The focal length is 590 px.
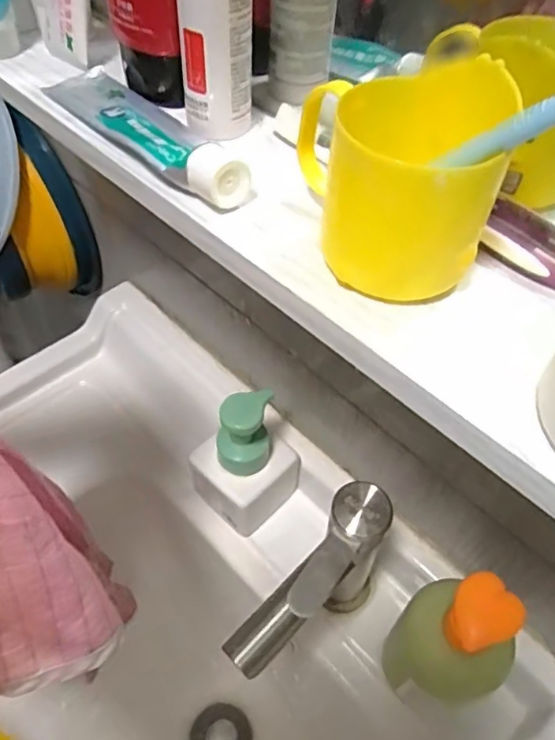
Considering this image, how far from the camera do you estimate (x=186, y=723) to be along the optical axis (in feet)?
1.93

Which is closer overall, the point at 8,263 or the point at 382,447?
the point at 382,447

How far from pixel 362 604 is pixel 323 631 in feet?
0.13

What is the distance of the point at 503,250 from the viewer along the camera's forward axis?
0.882ft

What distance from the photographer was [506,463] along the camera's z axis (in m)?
0.22

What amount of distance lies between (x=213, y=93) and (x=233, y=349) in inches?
12.01

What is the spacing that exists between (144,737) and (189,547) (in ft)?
0.62

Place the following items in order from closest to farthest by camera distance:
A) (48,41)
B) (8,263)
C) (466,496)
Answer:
(48,41), (466,496), (8,263)

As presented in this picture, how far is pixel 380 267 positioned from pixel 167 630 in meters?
0.52

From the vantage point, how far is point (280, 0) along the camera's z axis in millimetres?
327

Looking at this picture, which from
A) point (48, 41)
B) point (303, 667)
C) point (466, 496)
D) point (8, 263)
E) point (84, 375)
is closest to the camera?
point (48, 41)

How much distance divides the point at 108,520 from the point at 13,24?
1.446ft

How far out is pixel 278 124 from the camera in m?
0.34

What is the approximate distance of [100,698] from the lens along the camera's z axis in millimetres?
595

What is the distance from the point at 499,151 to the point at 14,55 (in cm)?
34.6

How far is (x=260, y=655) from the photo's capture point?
0.39 m

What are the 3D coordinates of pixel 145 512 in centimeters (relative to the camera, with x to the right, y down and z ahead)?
(-13.7, 14.8, 60.7)

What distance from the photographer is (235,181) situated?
287mm

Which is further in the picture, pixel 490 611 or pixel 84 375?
pixel 84 375

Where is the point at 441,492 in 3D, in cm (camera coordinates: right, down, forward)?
(13.3, 9.9, 47.4)

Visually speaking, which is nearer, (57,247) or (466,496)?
(466,496)

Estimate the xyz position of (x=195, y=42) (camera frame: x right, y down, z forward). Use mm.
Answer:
(-42, -168, 300)

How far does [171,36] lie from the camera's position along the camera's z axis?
320 mm
